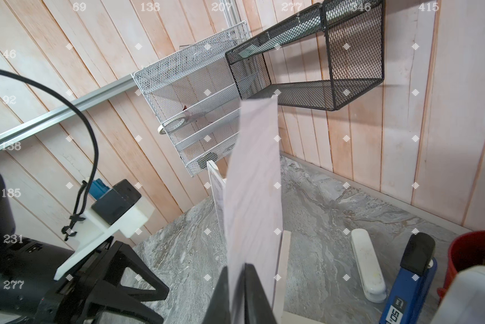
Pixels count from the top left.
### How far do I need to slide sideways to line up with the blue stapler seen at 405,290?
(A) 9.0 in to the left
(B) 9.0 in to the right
B

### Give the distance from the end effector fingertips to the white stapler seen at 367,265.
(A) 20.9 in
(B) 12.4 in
B

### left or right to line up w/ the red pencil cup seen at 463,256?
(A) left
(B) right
B

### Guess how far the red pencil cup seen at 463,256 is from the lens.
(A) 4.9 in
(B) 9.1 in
B

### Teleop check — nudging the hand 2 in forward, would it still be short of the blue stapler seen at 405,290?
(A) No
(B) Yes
B

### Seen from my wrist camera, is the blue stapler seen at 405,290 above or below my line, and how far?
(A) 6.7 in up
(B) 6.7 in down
B

